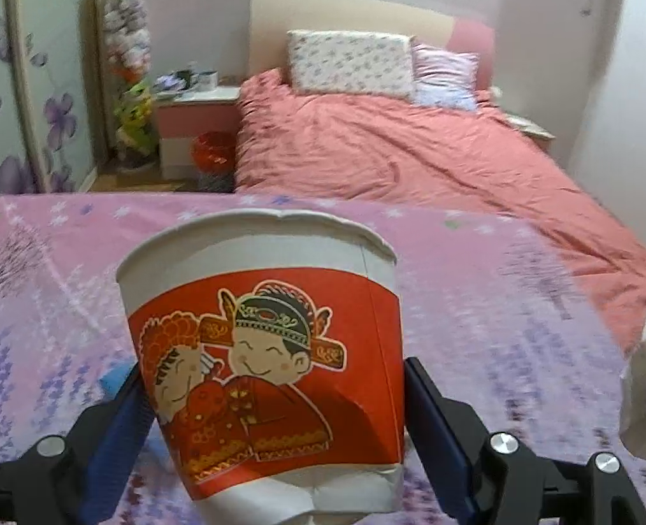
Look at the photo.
Operator: At what distance from the camera does the spot at pixel (1,97) appear in cm? No need to be exact.
Robot: 93
Operator: how far the spot at pixel (35,258) from the spot at pixel (495,392)
Use cm. No need to be exact.
Robot: 42
Operator: Next, the distance between the spot at pixel (457,376) and the spot at pixel (1,97). Use cm. No need to be exact.
Robot: 153
Operator: Is the spot at pixel (420,118) less than 250 cm out from the lens? Reply YES or NO.
Robot: YES
Operator: How much greater is the camera distance to the spot at pixel (35,258) than to the spot at pixel (495,392) in cm? No need to be exact.
Robot: 4
Operator: Is the spot at pixel (457,376) nearer the camera than the spot at pixel (257,36), or is it the reverse?
Robot: spot at pixel (457,376)
Operator: distance from camera to the spot at pixel (486,332) in cm? No need to be exact.
Robot: 31
Operator: What distance is there between the spot at pixel (486,332) and the spot at pixel (420,118) in cm? No need to be exact.
Robot: 162
